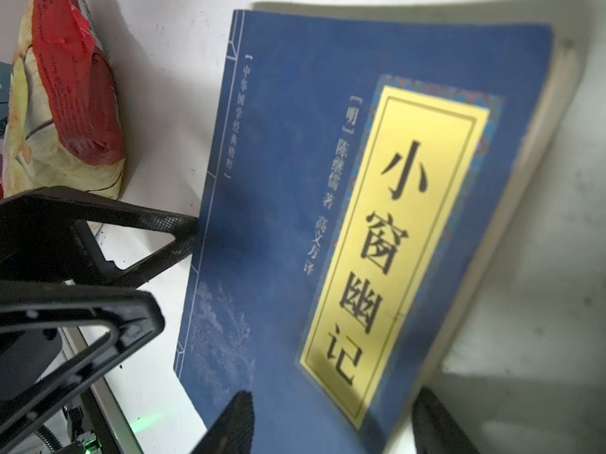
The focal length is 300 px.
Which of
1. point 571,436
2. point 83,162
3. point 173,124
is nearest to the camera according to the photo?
point 571,436

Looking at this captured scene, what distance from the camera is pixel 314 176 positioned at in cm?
10.1

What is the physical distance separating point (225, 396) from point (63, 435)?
355mm

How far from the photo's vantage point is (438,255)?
0.072 meters

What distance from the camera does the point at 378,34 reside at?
8.2cm

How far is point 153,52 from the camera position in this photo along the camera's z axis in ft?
0.667

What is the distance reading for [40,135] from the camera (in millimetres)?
214

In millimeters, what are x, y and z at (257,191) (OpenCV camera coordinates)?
(-17, -13, 124)

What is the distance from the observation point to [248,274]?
13.1 cm

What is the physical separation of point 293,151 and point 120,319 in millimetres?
78

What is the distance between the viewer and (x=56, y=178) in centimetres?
22.8

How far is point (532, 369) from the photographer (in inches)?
2.82

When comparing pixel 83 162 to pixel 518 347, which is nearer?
pixel 518 347

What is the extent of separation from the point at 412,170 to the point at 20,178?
0.280 metres

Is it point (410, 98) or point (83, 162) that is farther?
point (83, 162)

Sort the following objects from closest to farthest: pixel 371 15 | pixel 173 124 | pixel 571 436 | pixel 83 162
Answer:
pixel 571 436
pixel 371 15
pixel 173 124
pixel 83 162

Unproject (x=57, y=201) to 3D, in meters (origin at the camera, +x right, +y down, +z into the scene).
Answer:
(-0.118, -0.012, 0.162)

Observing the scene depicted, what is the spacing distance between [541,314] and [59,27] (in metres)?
0.312

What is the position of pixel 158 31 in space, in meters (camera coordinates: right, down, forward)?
(-0.086, -0.111, 0.197)

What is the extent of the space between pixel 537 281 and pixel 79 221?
0.198 m

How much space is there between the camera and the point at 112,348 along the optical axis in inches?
4.29

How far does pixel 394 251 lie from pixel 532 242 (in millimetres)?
34

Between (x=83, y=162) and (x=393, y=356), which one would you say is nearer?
(x=393, y=356)
